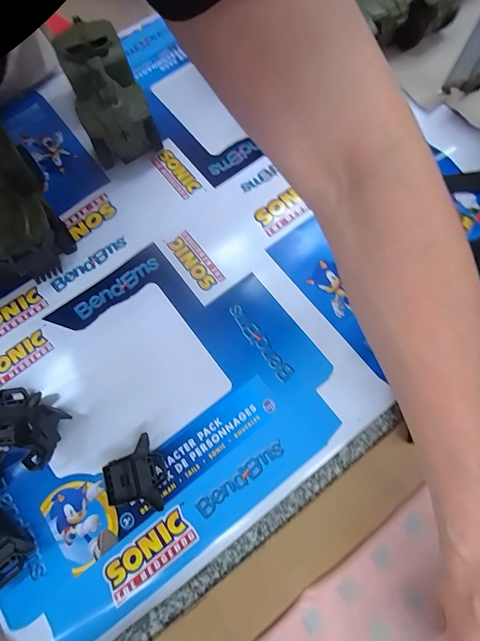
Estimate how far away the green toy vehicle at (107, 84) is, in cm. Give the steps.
Endpoints: (75, 17), (131, 161)
Real size ≈ 19.3 cm
Size in pixels = √((131 - 75)² + (161 - 17)²) = 155 px
Focal length ≈ 340 px
Distance = focal length · real size / size in pixels = 340 · 19.3 / 155 = 42.3 cm
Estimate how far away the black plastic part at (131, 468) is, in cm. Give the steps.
Endpoints: (146, 433), (147, 503)
Real size ≈ 6.8 cm
Size in pixels = √((147 - 146)² + (503 - 433)²) = 70 px
Distance = focal length · real size / size in pixels = 340 · 6.8 / 70 = 33.0 cm
